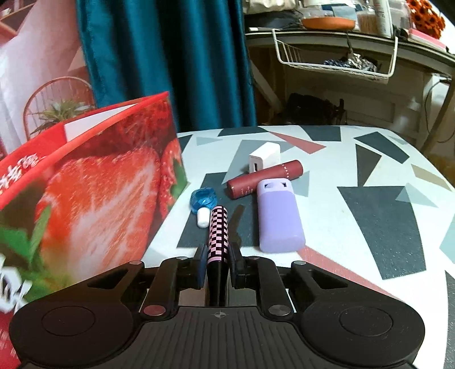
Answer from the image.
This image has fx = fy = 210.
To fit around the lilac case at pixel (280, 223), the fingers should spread 4.0 centimeters.
